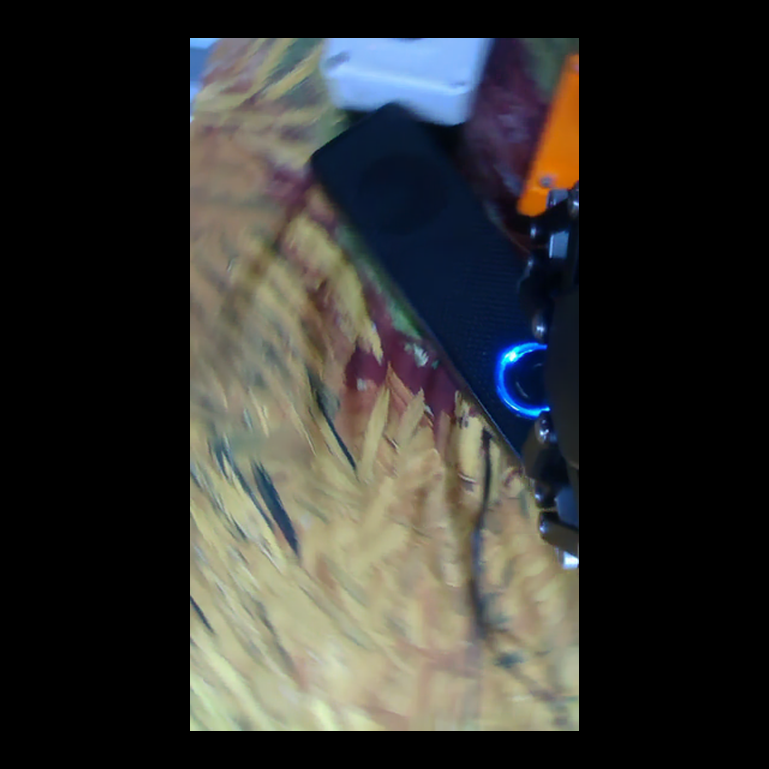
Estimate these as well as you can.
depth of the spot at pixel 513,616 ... 12 inches
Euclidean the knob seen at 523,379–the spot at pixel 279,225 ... 7 inches
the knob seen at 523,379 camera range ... 10 inches
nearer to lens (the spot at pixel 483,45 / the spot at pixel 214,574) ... the spot at pixel 483,45
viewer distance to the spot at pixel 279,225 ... 13 inches
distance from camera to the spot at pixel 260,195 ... 13 inches
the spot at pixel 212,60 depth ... 13 inches
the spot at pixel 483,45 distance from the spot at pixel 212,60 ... 7 inches
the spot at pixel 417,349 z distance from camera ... 13 inches
